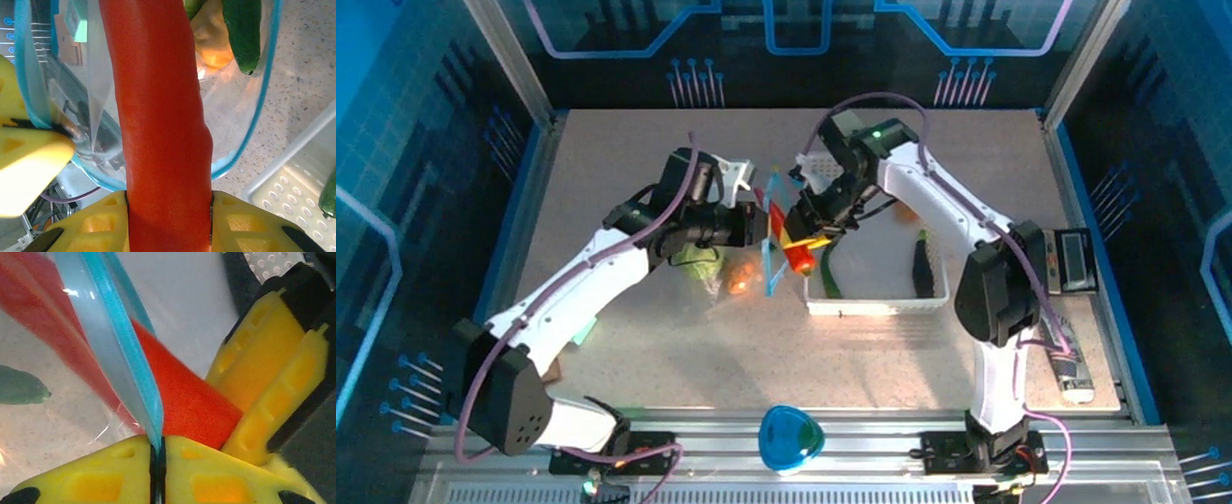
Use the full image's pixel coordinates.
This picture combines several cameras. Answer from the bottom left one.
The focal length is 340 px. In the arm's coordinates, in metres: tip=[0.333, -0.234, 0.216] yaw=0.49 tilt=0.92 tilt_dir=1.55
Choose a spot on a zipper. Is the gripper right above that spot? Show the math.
Zipper: pixel (92, 287)
Where the gripper would land: (16, 439)
Gap right in the image ≈ -0.025 m (measured in the arm's xy plane; from this camera angle, the point appears right of the landing spot)
Gap up in the image ≈ 0.040 m
Image right, in the arm's axes = (cos(yaw), sin(yaw)) = (cos(0.49), sin(0.49)) = (0.882, 0.471)
Image up, in the arm's axes = (-sin(yaw), cos(yaw)) = (-0.471, 0.882)
Move = gap right × image right + gap up × image up = -0.025 × (0.882, 0.471) + 0.040 × (-0.471, 0.882) = (-0.041, 0.024) m
Target = tip + move = (0.333, -0.234) + (-0.041, 0.024) = (0.292, -0.210) m
Distance to move = √((-0.041)² + 0.024²) = 0.048 m
Lined up (within 0.02 m)? 0.048 ≥ 0.02, so no
